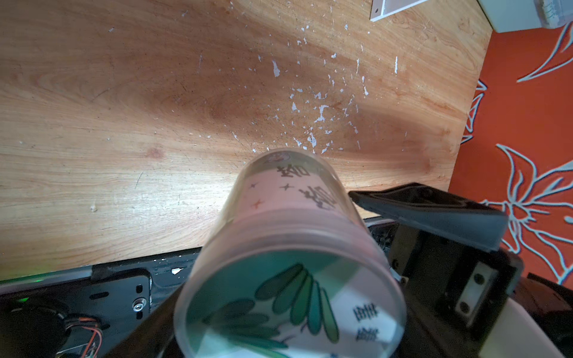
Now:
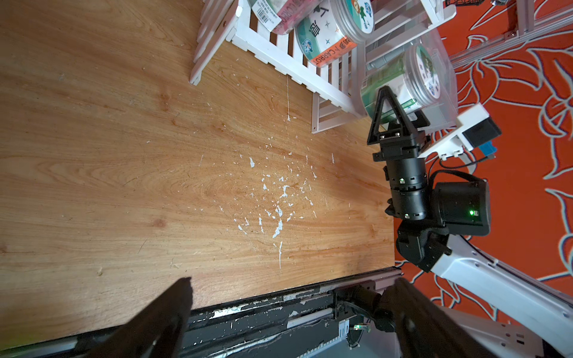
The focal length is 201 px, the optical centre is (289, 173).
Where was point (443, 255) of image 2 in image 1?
moved
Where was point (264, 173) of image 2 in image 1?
[293, 87]
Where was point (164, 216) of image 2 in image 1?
[160, 144]
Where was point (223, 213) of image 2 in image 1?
[237, 141]
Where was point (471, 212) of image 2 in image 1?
moved
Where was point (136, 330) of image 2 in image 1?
on the gripper
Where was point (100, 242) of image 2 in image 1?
[83, 176]
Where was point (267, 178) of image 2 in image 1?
[298, 94]
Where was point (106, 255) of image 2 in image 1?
[96, 190]
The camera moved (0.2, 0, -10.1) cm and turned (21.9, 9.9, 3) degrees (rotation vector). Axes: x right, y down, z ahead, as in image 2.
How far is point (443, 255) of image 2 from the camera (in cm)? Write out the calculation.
Match in image 1: it moved, so can't triangulate
Depth by eye: about 30.8 cm
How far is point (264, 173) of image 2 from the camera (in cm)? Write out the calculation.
Match in image 1: (293, 87)
Lens distortion: small
Without the rotation = (293, 87) rotated by (-21.9, -9.9, -3) degrees = (256, 169)
Parallax in x = 256 - 264 = -8 px, too small to triangulate
Depth by eye: about 40.2 cm
